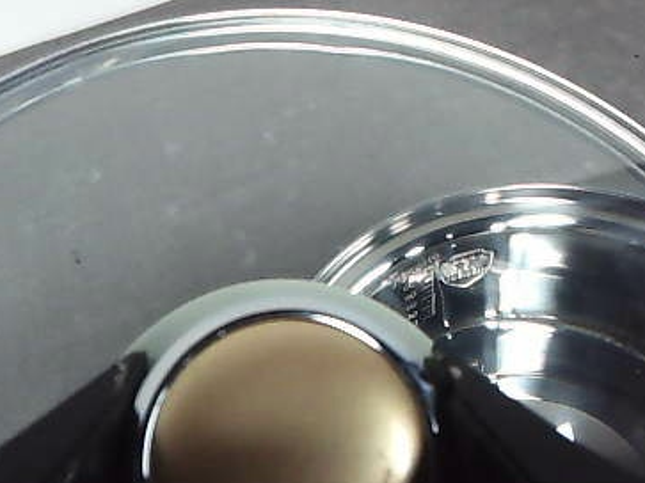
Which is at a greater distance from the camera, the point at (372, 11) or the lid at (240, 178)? the point at (372, 11)
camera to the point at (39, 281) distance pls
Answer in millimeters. 579mm
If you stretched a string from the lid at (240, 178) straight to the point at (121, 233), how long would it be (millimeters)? 98mm
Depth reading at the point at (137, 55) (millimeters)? 186mm
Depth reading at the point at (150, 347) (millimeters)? 122mm
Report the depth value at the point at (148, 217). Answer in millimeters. 601mm
